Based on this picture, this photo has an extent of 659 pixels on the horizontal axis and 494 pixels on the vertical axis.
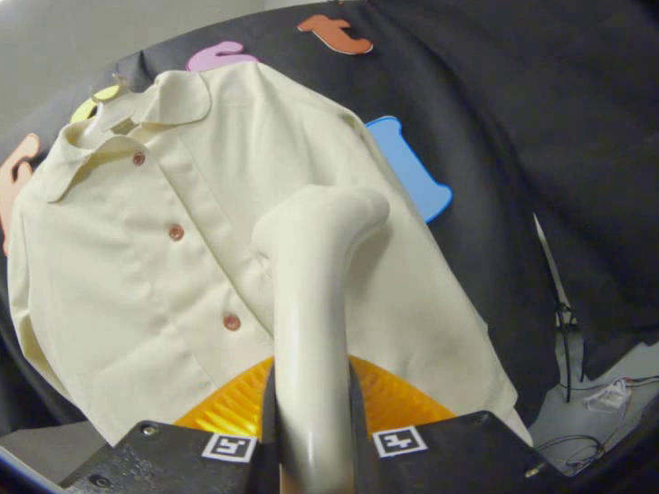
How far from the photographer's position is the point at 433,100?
674mm

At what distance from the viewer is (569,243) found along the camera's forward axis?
0.650 m

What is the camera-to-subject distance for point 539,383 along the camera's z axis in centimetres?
63.0

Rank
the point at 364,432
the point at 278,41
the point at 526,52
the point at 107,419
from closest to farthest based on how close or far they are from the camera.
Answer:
1. the point at 364,432
2. the point at 107,419
3. the point at 526,52
4. the point at 278,41

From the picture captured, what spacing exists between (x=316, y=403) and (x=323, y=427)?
1.2 cm

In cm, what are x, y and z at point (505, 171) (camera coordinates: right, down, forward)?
(47.2, -22.3, 66.7)

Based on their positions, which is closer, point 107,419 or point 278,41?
point 107,419

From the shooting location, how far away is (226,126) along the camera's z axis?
264 mm

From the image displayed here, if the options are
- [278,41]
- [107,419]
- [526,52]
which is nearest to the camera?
[107,419]

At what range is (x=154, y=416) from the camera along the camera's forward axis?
177 millimetres

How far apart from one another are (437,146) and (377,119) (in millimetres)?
167

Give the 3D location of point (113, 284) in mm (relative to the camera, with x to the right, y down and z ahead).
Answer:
(-185, 40, 205)

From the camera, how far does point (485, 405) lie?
203mm

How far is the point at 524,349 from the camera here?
637mm

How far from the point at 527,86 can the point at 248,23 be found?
0.913 meters

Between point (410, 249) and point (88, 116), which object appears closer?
point (410, 249)

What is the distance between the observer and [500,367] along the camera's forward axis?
8.62 inches

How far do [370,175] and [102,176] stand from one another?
0.870 ft

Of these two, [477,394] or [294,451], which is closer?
[294,451]

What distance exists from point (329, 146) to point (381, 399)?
24.5 cm

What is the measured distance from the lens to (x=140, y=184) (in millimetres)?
230

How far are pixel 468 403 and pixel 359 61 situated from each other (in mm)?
937

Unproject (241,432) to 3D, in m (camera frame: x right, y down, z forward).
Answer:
(-0.028, 0.072, 0.078)
